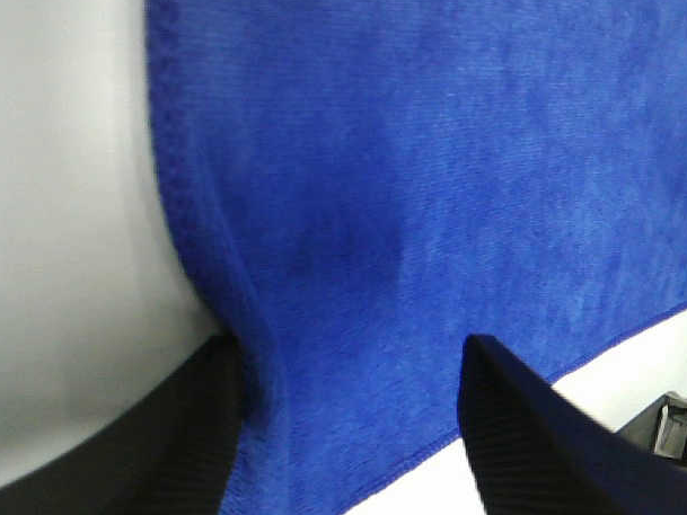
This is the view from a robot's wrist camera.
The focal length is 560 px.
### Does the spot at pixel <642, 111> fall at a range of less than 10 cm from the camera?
nope

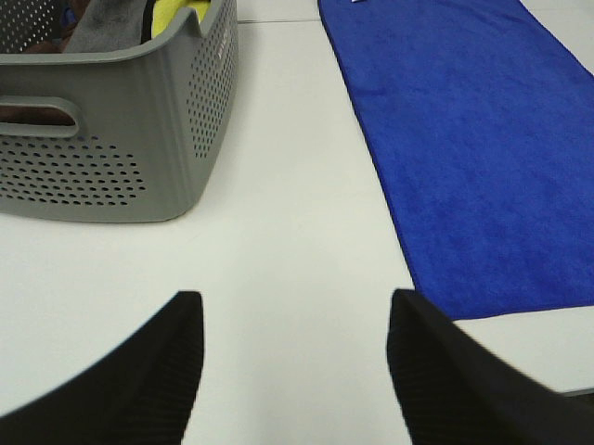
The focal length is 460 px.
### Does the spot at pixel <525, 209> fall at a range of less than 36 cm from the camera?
nope

